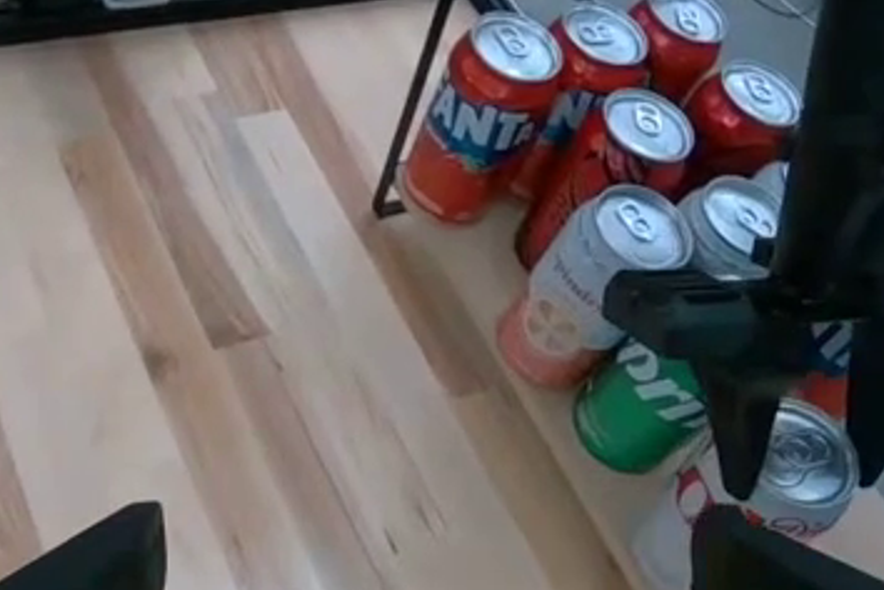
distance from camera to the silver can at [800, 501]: 348 millimetres
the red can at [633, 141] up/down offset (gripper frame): 36 millimetres up
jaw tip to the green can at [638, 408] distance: 355 millimetres
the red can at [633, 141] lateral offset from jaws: 141 millimetres right
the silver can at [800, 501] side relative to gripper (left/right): right
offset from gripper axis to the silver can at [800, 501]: 182 millimetres right; 106 millimetres down
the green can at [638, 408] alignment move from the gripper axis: 141 millimetres right; 98 millimetres down
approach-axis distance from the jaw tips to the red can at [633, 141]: 370 millimetres
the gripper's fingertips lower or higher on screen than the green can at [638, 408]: lower
